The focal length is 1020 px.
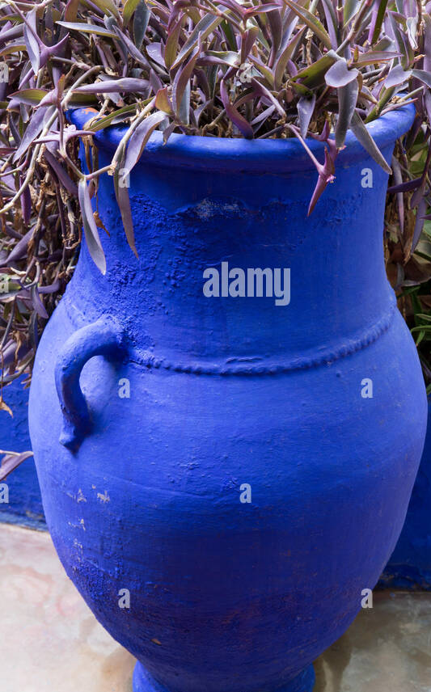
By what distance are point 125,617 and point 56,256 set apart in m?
0.58

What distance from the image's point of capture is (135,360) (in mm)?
1438

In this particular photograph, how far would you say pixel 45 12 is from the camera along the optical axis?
1369 mm

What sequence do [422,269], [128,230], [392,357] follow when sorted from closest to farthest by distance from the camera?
1. [128,230]
2. [392,357]
3. [422,269]

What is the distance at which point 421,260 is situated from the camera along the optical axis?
76.5 inches

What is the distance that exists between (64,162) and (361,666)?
1.19 meters

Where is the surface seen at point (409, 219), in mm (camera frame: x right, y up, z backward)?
(328, 214, -1708)

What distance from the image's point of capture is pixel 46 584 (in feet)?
7.26

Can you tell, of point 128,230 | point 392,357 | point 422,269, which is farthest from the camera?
point 422,269

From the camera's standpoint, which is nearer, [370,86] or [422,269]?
[370,86]

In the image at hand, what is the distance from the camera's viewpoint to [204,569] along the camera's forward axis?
1.44 meters

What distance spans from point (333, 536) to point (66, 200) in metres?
0.62

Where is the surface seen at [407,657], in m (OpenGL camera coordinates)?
(0.38, -0.62, -2.03)

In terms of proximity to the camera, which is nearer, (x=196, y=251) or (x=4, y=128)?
(x=196, y=251)

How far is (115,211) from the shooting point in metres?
1.39

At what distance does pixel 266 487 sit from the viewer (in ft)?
4.55

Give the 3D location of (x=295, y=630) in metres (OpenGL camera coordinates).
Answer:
(0.12, -0.43, -1.56)

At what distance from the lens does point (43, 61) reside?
4.35 feet

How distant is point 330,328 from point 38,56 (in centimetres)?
54

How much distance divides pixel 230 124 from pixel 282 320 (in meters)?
0.28

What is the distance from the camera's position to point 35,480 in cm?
234

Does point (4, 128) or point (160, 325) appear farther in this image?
point (4, 128)

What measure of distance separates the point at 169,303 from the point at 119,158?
0.24 m
